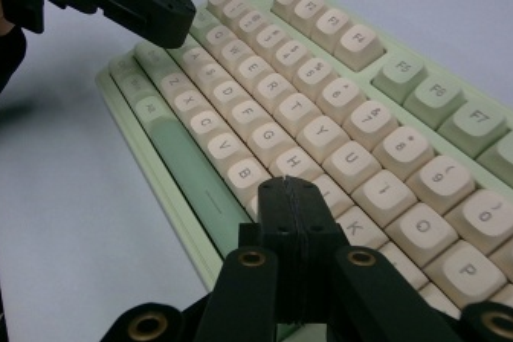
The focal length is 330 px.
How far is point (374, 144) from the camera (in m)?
0.137
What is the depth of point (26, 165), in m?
0.214
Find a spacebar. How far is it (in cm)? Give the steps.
Position in the image: (222, 214)
Opposite edges: (183, 192), (216, 172)
Apparent size = sqrt((216 - 183)^2 + (192 - 172)^2) = 39 px
Actual size ≈ 1.7 cm
Distance from the camera = focal length * actual size / apparent size = 330 * 1.7 / 39 = 14.4 cm
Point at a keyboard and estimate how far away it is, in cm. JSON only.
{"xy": [290, 93], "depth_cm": 16.0}
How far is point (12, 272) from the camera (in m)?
0.175
